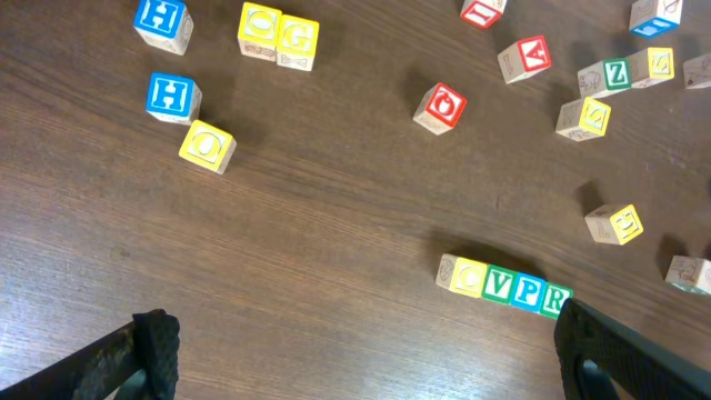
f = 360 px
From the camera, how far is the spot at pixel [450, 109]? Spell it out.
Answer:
thirty-two centimetres
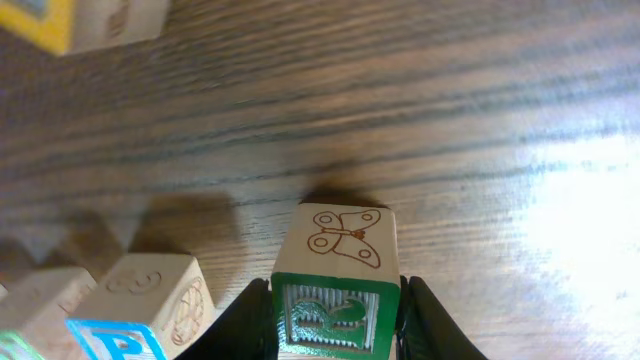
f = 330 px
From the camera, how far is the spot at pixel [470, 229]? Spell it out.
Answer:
ten centimetres
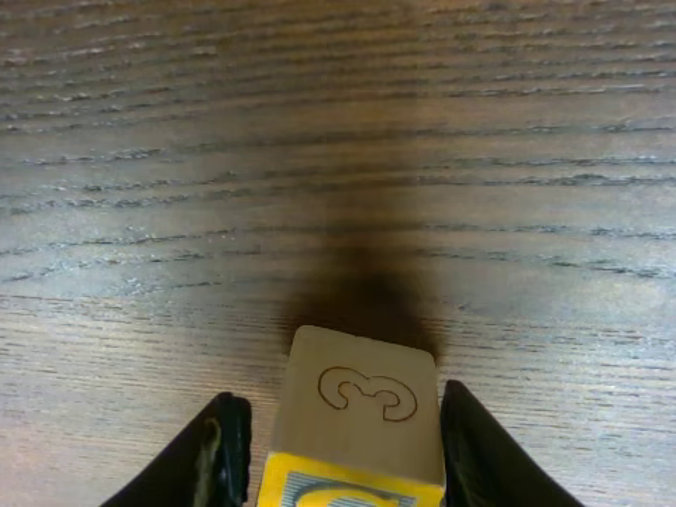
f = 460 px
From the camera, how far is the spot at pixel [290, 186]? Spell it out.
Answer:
eight centimetres
